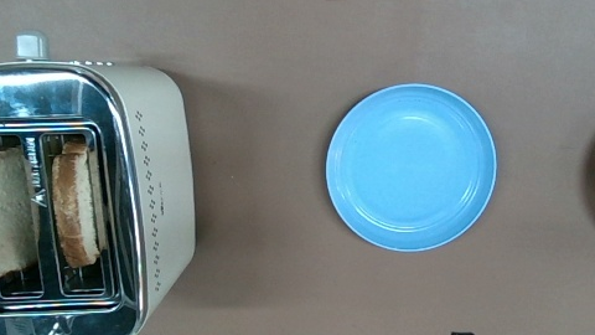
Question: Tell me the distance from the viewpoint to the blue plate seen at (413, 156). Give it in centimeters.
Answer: approx. 57.0 centimeters

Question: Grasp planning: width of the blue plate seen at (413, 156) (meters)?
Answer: approx. 0.198 meters

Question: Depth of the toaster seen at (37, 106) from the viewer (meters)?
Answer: approx. 0.374 meters

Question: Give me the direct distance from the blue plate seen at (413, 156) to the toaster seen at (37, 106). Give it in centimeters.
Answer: approx. 38.1 centimeters

